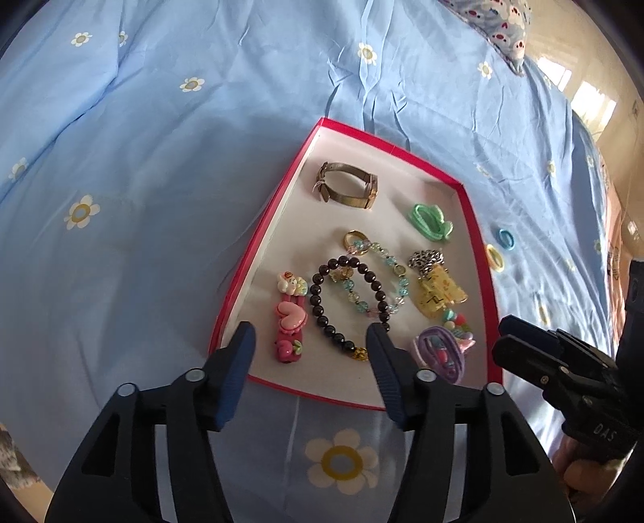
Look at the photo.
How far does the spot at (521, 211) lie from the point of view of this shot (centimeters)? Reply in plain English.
The estimated depth of the spot at (521, 211) from the camera is 34.3 centimeters.
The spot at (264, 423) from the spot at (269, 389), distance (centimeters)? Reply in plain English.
Straight-line distance, the spot at (264, 423) to the spot at (269, 389): 2.2 centimeters.
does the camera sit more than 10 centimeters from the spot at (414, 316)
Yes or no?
yes
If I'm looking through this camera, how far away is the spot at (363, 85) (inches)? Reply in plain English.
The range from the camera to the spot at (363, 85) is 14.3 inches.
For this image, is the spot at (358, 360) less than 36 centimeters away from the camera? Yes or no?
yes
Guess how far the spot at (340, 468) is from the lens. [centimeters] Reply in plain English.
The z-distance from the camera to the spot at (340, 468) is 11.1 centimeters.
